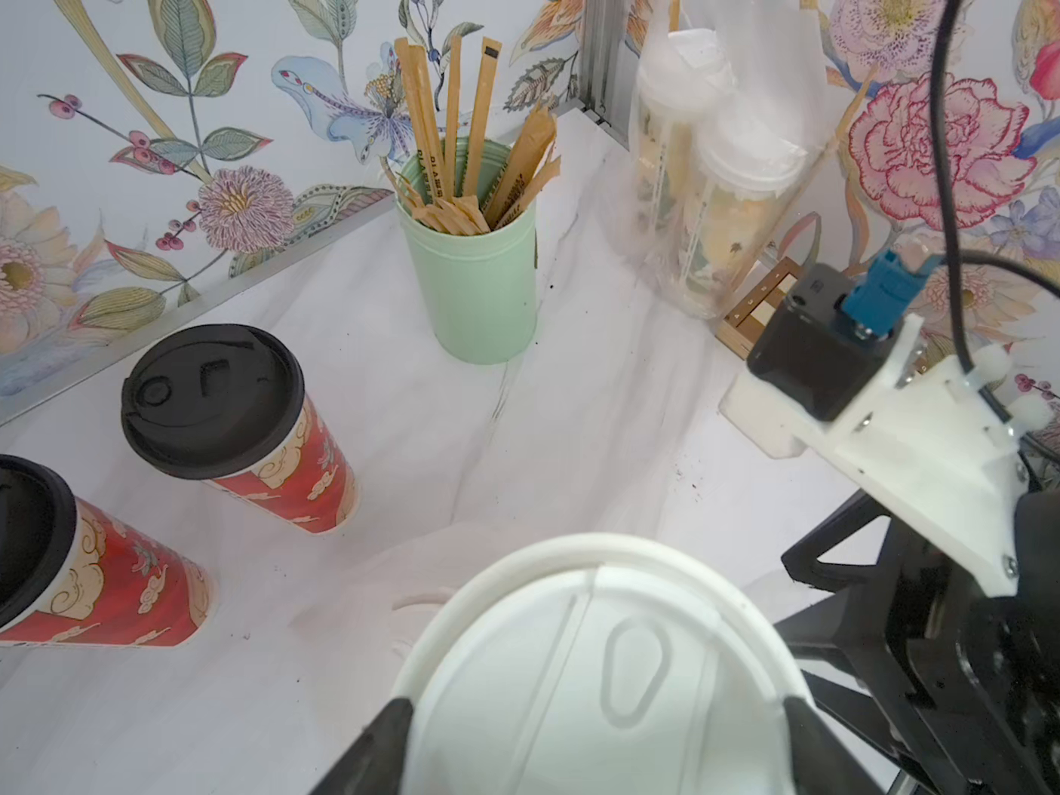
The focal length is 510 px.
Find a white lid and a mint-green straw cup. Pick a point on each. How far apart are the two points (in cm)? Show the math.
White lid: at (599, 676), depth ≈ 8.9 cm
Mint-green straw cup: at (473, 271), depth ≈ 38.8 cm
Gap in the image plane ≈ 18.6 cm
Depth gap = 38.8 − 8.9 = 29.9 cm
Straight-line distance = √(gap in the image plane² + depth gap²) = √(18.6² + 29.9²) = 35.2 cm
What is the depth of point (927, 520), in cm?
14.0
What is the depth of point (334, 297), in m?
0.513
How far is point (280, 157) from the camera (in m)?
0.502
